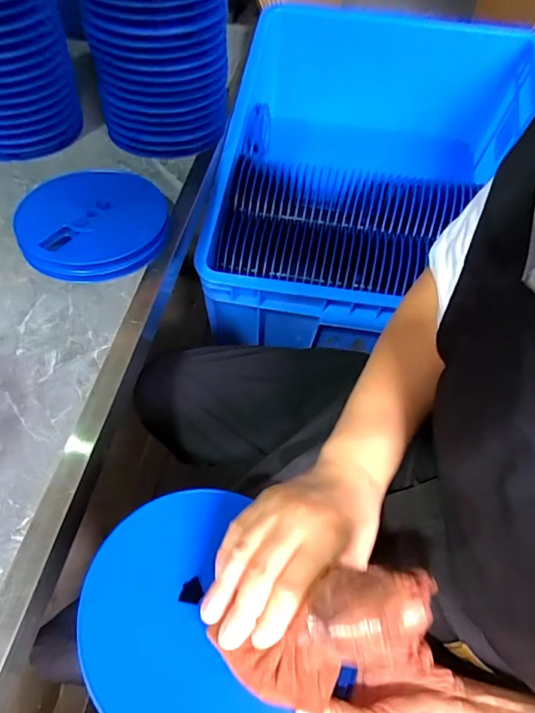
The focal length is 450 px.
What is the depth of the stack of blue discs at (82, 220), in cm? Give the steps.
Opposite edges: (12, 226), (169, 226)
Physical size ≈ 19.1 cm
Apparent size = 169 - 12 = 157 px
Depth = focal length × physical size / apparent size = 450 × 19.1 / 157 = 54.7 cm
